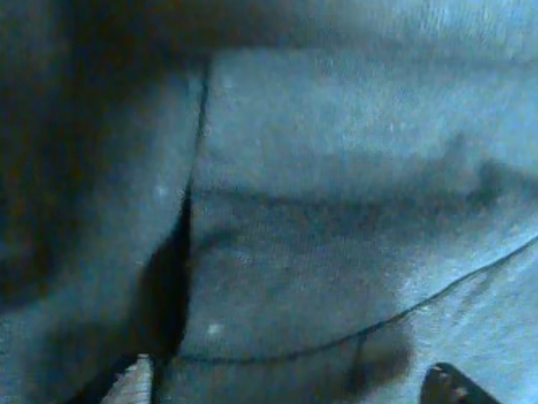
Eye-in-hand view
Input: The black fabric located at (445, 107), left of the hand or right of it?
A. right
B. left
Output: A
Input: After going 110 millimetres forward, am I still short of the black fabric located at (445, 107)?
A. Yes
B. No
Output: B
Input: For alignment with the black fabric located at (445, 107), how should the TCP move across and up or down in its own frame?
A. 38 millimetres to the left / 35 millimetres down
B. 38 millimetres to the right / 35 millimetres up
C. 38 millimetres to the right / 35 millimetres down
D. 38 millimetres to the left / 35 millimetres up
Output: B
